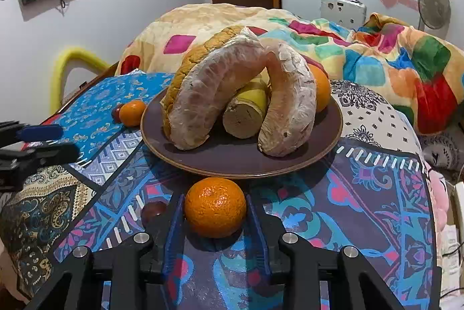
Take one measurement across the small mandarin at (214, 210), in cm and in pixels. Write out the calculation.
Real size ≈ 3.5 cm
Edge pixels: (214, 177), (214, 238)
Size in the image = 238 − 177 = 61 px
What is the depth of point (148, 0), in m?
1.418
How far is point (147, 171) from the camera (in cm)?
16.6
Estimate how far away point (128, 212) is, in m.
0.138
